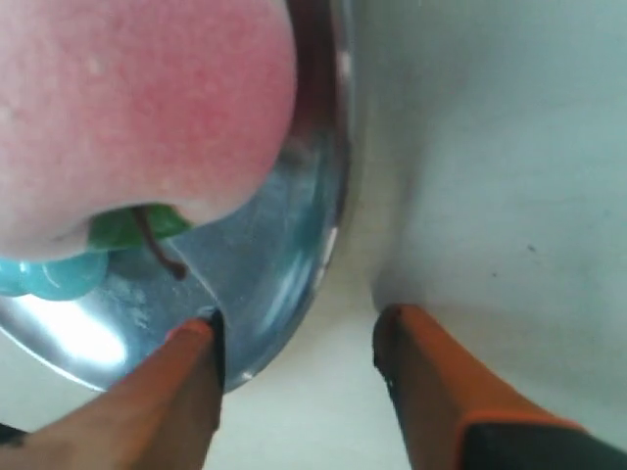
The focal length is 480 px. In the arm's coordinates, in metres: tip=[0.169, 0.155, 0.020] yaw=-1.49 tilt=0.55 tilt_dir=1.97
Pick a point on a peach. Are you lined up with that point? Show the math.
Peach: at (138, 109)
Where the gripper would land: (355, 286)
Gap right in the picture ≈ -0.018 m
Gap up in the picture ≈ 0.063 m
Picture right, in the arm's axes = (cos(yaw), sin(yaw)) = (cos(-1.49), sin(-1.49)) = (0.081, -0.997)
Picture up, in the arm's axes = (-sin(yaw), cos(yaw)) = (0.997, 0.081)
Move = gap right × picture right + gap up × picture up = -0.018 × (0.081, -0.997) + 0.063 × (0.997, 0.081) = (0.061, 0.023) m
Goal = tip + move = (0.169, 0.155) + (0.061, 0.023) = (0.230, 0.178) m
Distance to move = √(0.061² + 0.023²) = 0.065 m
Lined up (within 0.02 m)? 0.065 ≥ 0.02, so no
